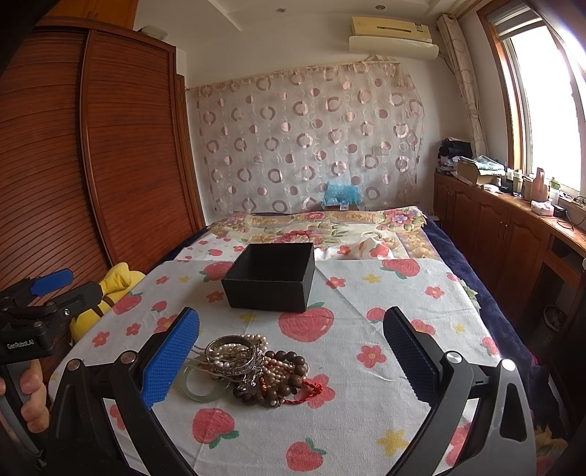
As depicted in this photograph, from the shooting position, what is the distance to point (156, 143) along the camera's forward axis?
1.023 metres

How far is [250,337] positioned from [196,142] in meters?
2.405

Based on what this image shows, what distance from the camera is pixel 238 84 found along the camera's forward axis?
1786 millimetres

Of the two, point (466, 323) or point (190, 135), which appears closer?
point (466, 323)

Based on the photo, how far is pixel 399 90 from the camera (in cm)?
156.7

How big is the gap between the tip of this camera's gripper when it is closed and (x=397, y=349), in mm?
64

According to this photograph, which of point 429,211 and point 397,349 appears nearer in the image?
point 397,349

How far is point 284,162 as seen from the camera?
6.838 ft

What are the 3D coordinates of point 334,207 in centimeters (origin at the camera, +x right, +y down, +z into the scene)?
(38.9, -35.7, 202.2)

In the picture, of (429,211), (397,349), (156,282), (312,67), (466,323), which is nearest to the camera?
(397,349)

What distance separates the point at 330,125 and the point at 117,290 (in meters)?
2.050

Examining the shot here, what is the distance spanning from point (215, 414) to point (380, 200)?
7.220 ft

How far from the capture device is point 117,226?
31.76 inches

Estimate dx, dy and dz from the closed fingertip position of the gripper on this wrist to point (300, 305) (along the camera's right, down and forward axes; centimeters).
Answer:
(1.2, 4.9, 19.3)

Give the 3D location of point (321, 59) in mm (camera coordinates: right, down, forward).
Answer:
(284, -1785, 1593)

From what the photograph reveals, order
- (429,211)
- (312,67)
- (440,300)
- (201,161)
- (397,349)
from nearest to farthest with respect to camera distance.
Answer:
(397,349), (440,300), (312,67), (429,211), (201,161)

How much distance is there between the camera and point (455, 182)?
4.884 feet

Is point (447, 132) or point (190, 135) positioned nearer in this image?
point (447, 132)

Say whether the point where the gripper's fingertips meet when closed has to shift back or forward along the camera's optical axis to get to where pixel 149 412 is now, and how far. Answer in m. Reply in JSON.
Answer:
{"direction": "back", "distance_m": 0.090}

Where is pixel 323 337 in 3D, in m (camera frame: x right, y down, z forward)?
(0.042, 0.120, 0.281)

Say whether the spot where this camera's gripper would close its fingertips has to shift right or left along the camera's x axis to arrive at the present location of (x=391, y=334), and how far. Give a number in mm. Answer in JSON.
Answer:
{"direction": "right", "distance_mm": 46}

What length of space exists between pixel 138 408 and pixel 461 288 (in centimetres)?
43.3

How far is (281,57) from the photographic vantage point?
1.634 metres

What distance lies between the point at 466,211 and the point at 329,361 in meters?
1.784

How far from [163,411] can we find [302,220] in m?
1.380

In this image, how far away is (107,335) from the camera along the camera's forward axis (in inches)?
11.30

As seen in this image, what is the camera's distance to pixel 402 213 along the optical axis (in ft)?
4.394
